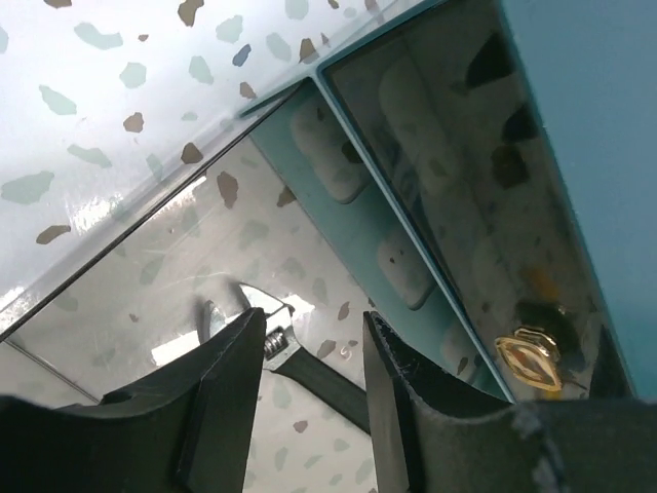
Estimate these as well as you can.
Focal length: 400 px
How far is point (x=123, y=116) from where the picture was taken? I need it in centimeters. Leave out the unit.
19.4
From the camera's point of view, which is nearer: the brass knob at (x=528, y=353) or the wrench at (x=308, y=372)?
brass knob
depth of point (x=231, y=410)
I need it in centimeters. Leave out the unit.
9.5
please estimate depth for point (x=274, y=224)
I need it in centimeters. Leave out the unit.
24.7
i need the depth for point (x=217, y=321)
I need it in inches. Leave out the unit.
9.0
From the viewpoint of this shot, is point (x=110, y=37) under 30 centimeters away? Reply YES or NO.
YES
